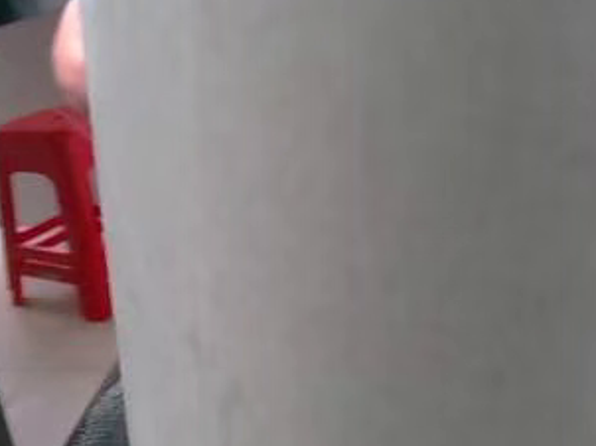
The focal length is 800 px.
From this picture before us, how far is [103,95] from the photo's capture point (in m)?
0.057

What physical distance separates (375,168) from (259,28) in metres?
0.011

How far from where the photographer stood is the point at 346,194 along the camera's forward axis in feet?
0.158

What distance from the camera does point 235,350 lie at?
0.051 m

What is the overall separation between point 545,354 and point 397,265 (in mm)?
12

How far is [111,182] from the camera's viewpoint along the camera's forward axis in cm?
5.8

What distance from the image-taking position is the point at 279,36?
0.047 metres

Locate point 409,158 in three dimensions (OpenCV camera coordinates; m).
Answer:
(0.007, -0.004, 0.047)

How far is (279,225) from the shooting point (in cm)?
5.0

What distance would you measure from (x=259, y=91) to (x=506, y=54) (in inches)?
0.56

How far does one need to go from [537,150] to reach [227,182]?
19 millimetres

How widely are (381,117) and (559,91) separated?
11 millimetres

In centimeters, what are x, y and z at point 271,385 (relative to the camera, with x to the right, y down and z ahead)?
(-0.2, 1.0, 5.1)

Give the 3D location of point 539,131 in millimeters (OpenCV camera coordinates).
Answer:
(14, -5, 48)

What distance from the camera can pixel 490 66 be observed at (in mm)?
46

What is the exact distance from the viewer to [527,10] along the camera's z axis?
46 mm

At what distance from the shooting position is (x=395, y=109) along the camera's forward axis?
47 mm
